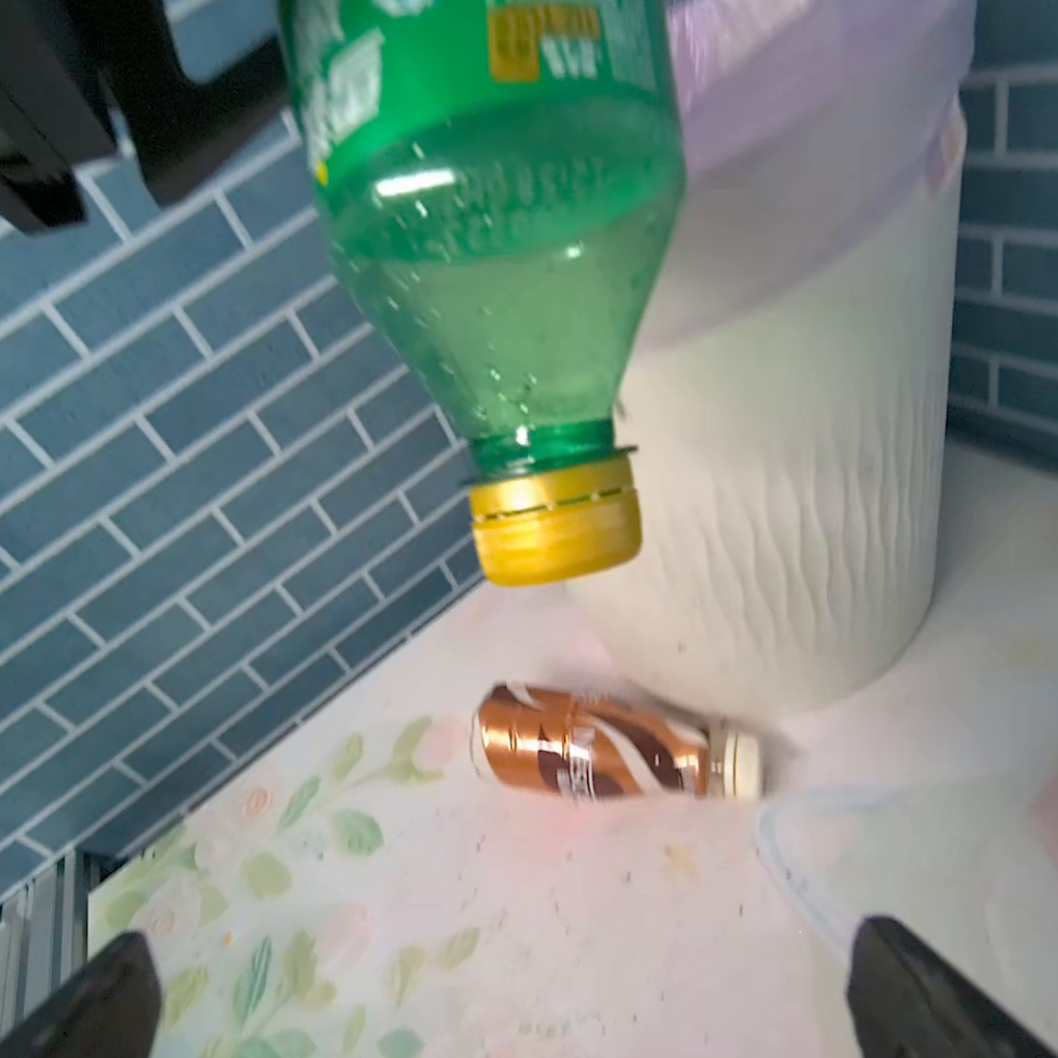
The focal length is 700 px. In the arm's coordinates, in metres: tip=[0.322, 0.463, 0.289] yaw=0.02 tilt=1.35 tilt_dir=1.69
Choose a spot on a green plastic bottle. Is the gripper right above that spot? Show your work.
Green plastic bottle: pixel (474, 26)
Going straight down, the gripper lands: below the image
Gap right in the image ≈ 0.035 m
Gap up in the image ≈ 0.077 m
Image right, in the arm's axes = (cos(yaw), sin(yaw)) = (cos(0.02), sin(0.02)) = (1.000, 0.020)
Image up, in the arm's axes = (-sin(yaw), cos(yaw)) = (-0.020, 1.000)
Move = gap right * image right + gap up * image up = 0.035 * (1.000, 0.020) + 0.077 * (-0.020, 1.000) = (0.033, 0.078) m
Target = tip + move = (0.322, 0.463) + (0.033, 0.078) = (0.355, 0.541) m
Length of the move = sqrt(0.033^2 + 0.078^2) = 0.085 m
Lined up (within 0.02 m)? 0.085 >= 0.02, so no
